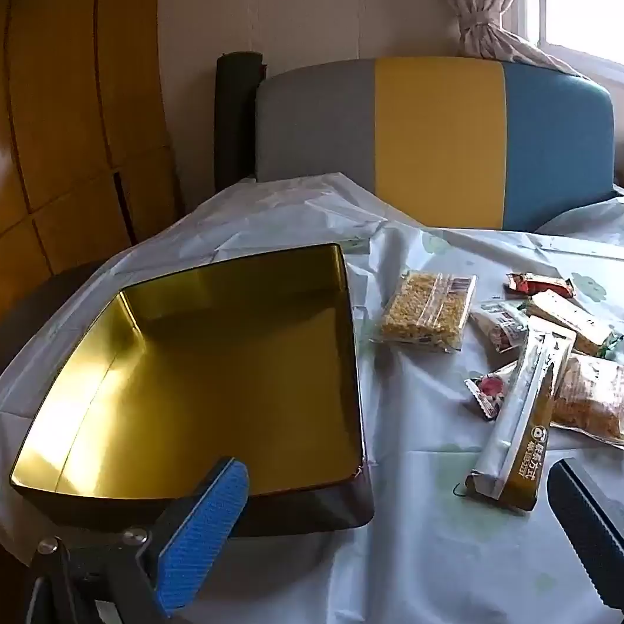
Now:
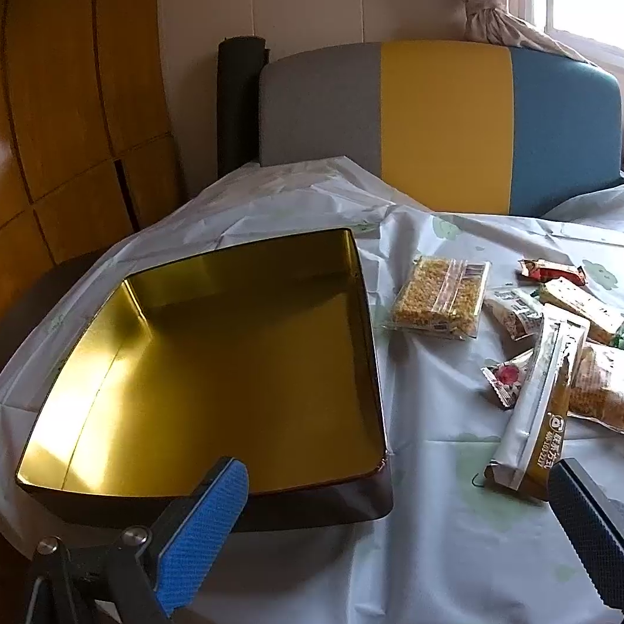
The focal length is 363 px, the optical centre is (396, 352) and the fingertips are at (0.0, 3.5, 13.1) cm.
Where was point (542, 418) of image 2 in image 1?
[523, 428]
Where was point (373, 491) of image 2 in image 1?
[352, 498]
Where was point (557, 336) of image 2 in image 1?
[542, 348]
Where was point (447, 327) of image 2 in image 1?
[431, 340]
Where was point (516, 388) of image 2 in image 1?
[500, 399]
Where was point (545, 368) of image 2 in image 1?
[528, 380]
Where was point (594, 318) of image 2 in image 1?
[581, 330]
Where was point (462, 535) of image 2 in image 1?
[443, 543]
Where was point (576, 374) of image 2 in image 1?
[560, 385]
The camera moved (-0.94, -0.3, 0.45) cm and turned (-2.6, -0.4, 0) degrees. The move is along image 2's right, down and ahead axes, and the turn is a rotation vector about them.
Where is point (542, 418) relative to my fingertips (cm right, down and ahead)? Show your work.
Same point in image 1: (523, 428)
Lens distortion: too large to triangulate
Estimated depth ≈ 21.5 cm
Right of the camera ≈ 9.3 cm
Down from the camera ≈ 4.2 cm
Offset = (right, down, depth) − fingertips = (9.3, 4.2, 21.5) − (0.0, 3.5, 13.1) = (9.3, 0.7, 8.4) cm
Would the fingertips close on that exact spot? no
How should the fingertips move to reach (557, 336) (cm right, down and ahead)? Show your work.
Same point in image 1: (542, 348)
Lens distortion: too large to triangulate
Estimated depth ≈ 26.6 cm
Right of the camera ≈ 12.7 cm
Down from the camera ≈ -1.3 cm
Offset = (right, down, depth) − fingertips = (12.7, -1.3, 26.6) − (0.0, 3.5, 13.1) = (12.7, -4.8, 13.5) cm
Would the fingertips close on that exact spot? no
